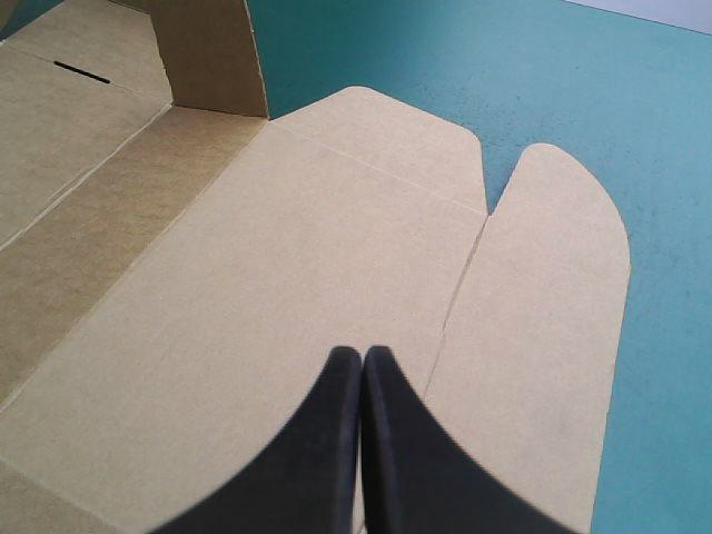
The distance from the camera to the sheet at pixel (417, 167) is 424 millimetres.
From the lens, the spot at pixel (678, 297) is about 368 millimetres away.
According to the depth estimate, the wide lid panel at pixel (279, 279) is 327 millimetres from the camera.
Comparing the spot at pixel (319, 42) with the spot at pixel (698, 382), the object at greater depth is the spot at pixel (319, 42).
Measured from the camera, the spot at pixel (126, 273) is 309 millimetres away.
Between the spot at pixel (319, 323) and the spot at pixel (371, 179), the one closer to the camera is the spot at pixel (319, 323).
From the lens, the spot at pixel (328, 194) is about 380 millimetres away.
